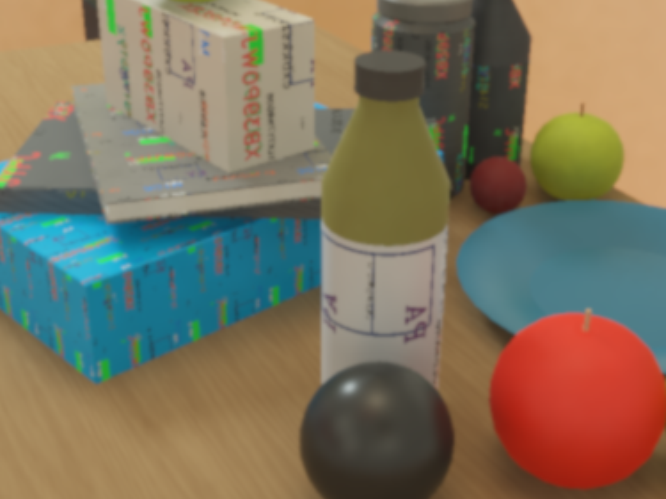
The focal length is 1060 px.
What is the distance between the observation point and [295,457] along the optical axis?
19.71 inches

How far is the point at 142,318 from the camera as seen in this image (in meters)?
0.558

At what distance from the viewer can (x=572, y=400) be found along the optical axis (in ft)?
1.441

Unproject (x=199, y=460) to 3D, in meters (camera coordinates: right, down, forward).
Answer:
(-0.061, 0.097, 0.499)

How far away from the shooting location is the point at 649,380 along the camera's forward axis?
44.8 centimetres

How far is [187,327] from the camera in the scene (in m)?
0.581

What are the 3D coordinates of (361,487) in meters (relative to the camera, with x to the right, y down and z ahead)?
(0.012, 0.095, 0.428)

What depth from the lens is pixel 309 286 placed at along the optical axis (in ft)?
2.090

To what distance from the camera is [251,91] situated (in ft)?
1.855

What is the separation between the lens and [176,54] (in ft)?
1.919

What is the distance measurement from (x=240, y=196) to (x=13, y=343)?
147 mm

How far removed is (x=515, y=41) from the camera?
0.738 meters

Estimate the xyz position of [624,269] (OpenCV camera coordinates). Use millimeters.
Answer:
(183, 12, 655)

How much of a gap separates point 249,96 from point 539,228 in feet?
0.745
